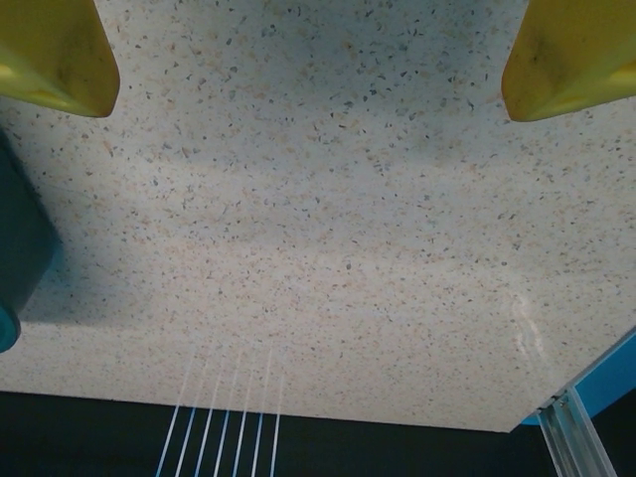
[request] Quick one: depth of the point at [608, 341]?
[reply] 30.0 centimetres
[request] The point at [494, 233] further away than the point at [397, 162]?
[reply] yes
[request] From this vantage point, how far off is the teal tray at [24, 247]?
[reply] 20.7 centimetres
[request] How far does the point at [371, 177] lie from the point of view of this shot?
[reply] 20.4 centimetres
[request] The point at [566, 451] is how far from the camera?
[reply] 40.7 centimetres
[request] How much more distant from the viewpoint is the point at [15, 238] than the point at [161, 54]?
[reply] 3.5 centimetres
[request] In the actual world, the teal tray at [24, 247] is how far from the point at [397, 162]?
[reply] 20.4 centimetres
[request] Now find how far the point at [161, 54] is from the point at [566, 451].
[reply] 51.2 centimetres
